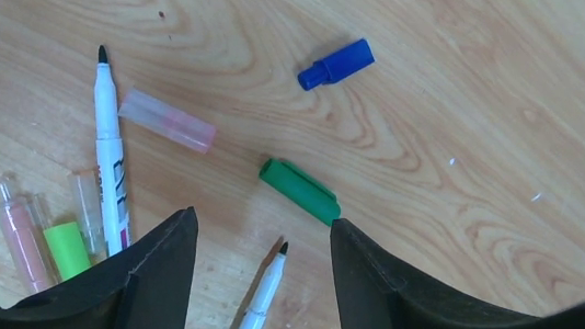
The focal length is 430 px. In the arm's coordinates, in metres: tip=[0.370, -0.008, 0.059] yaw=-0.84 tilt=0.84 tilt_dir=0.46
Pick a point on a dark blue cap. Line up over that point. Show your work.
Dark blue cap: at (336, 67)
Going straight down, the gripper lands at: (233, 203)
Error right in the picture: about 0.041 m
Error up in the picture: about 0.061 m
Picture right, in the arm's axes = (cos(yaw), sin(yaw)) = (cos(-0.84), sin(-0.84)) = (0.667, -0.745)
Picture up, in the arm's axes = (-sin(yaw), cos(yaw)) = (0.745, 0.667)
Move = error right * picture right + error up * picture up = 0.041 * (0.667, -0.745) + 0.061 * (0.745, 0.667) = (0.073, 0.010) m
Target = tip + move = (0.370, -0.008) + (0.073, 0.010) = (0.443, 0.002) m
Length of the move = sqrt(0.073^2 + 0.010^2) = 0.074 m
Lined up before moving (within 0.02 m)? 0.074 >= 0.02, so no
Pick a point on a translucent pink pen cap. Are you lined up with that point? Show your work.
Translucent pink pen cap: at (146, 111)
Going straight down, the gripper lands at: (233, 203)
Error right in the picture: about -0.039 m
Error up in the picture: about 0.039 m
Picture right, in the arm's axes = (cos(yaw), sin(yaw)) = (cos(-0.84), sin(-0.84)) = (0.667, -0.745)
Picture up, in the arm's axes = (-sin(yaw), cos(yaw)) = (0.745, 0.667)
Move = error right * picture right + error up * picture up = -0.039 * (0.667, -0.745) + 0.039 * (0.745, 0.667) = (0.003, 0.055) m
Target = tip + move = (0.370, -0.008) + (0.003, 0.055) = (0.373, 0.047) m
Length of the move = sqrt(0.003^2 + 0.055^2) = 0.055 m
Lined up (within 0.02 m)? 0.055 >= 0.02, so no
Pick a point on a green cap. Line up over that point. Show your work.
Green cap: at (283, 174)
Going straight down, the gripper lands at: (233, 203)
Error right in the picture: about 0.020 m
Error up in the picture: about 0.013 m
Picture right, in the arm's axes = (cos(yaw), sin(yaw)) = (cos(-0.84), sin(-0.84)) = (0.667, -0.745)
Picture up, in the arm's axes = (-sin(yaw), cos(yaw)) = (0.745, 0.667)
Move = error right * picture right + error up * picture up = 0.020 * (0.667, -0.745) + 0.013 * (0.745, 0.667) = (0.023, -0.006) m
Target = tip + move = (0.370, -0.008) + (0.023, -0.006) = (0.393, -0.014) m
Length of the move = sqrt(0.023^2 + (-0.006)^2) = 0.024 m
Lined up before moving (within 0.02 m)? 0.024 >= 0.02, so no
